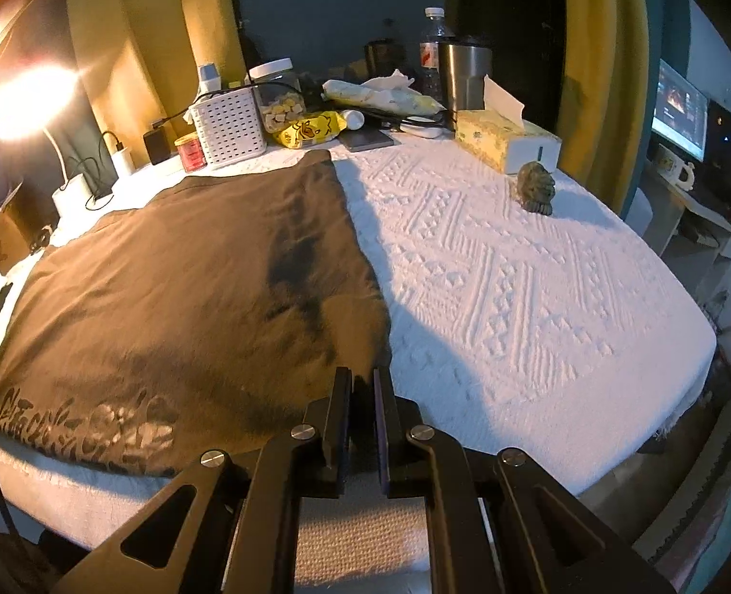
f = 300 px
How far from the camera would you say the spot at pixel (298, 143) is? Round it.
37 cm.
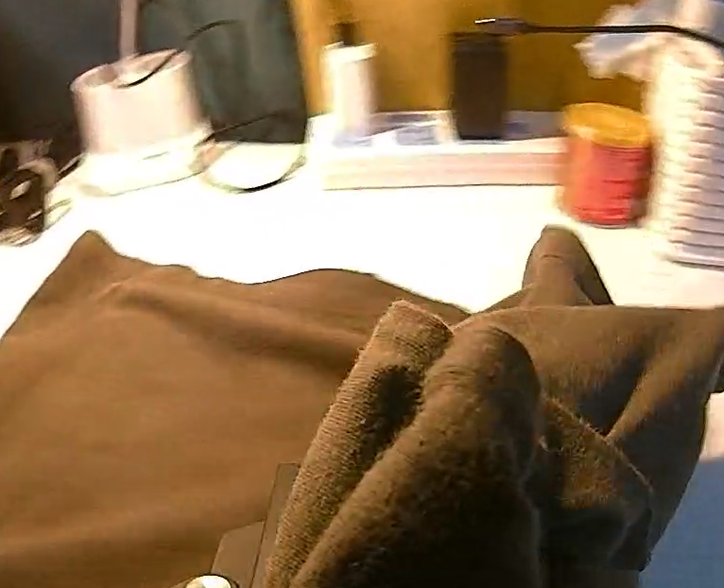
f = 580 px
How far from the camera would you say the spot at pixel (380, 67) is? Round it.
39 cm.
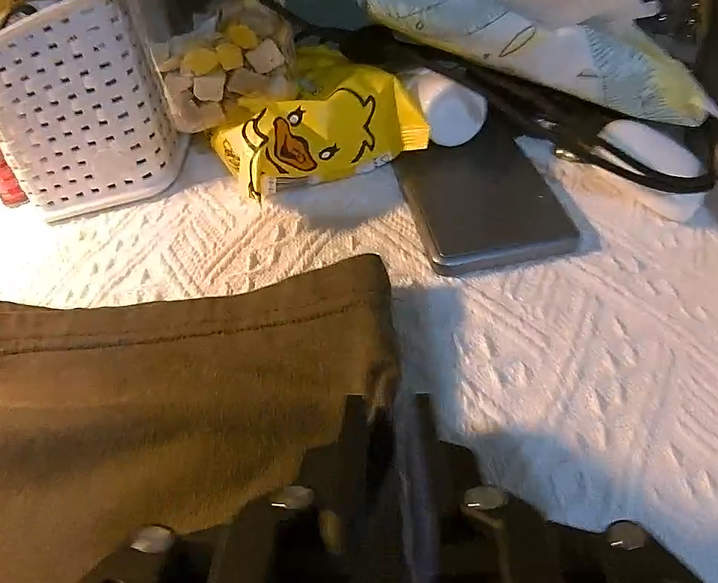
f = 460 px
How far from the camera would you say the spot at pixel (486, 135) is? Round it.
21 cm.
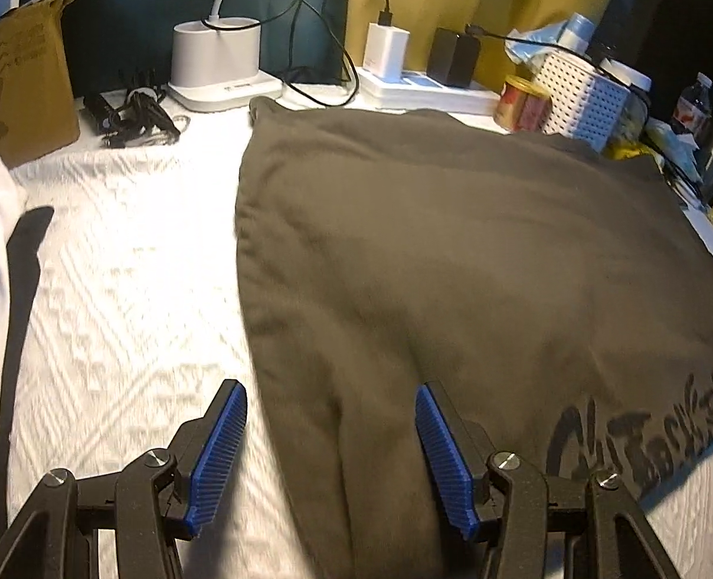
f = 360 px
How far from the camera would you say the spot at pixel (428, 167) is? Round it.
25 cm.
